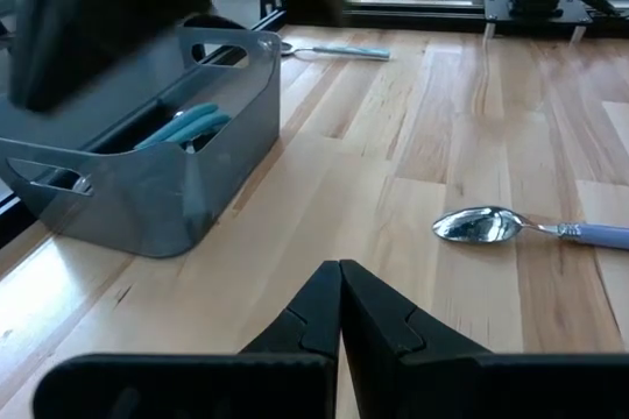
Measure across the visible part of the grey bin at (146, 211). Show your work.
True size ≈ 19.1 cm
Edges: (23, 200), (278, 102)
Size in pixels = √((278 − 23)² + (200 − 102)²) = 273 px
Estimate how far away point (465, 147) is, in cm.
31.4
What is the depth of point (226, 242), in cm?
24.4
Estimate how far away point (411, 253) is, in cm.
22.9
